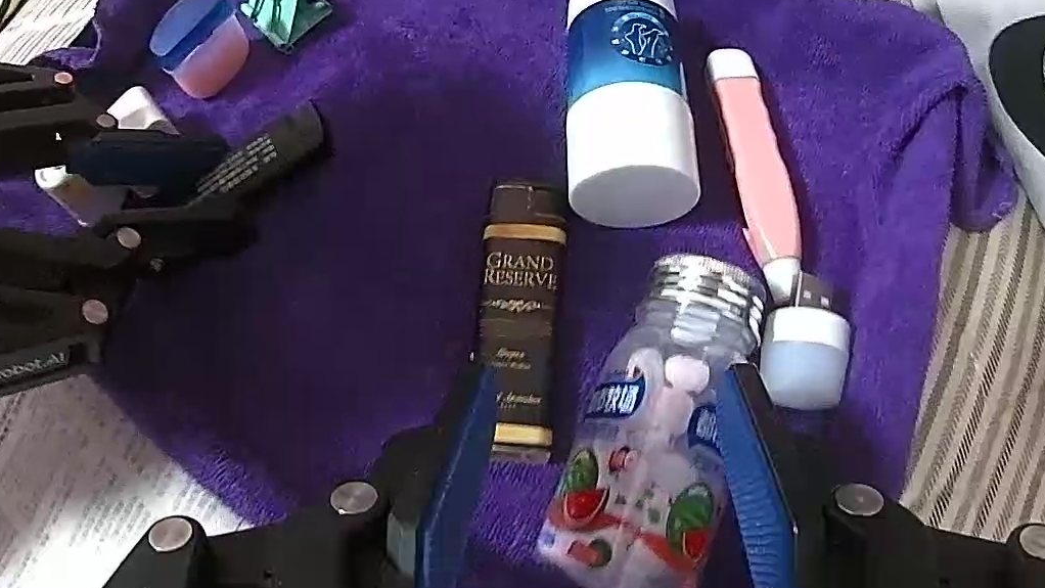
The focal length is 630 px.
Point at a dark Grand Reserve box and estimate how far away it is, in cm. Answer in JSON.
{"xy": [519, 322], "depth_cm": 16.2}
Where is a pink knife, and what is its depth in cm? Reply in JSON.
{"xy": [758, 159], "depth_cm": 18.4}
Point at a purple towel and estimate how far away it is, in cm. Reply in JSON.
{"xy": [390, 97], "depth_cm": 20.9}
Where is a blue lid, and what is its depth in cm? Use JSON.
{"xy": [192, 33], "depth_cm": 18.6}
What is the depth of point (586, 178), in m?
0.16
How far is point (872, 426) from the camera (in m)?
0.13
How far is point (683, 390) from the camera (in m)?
0.13
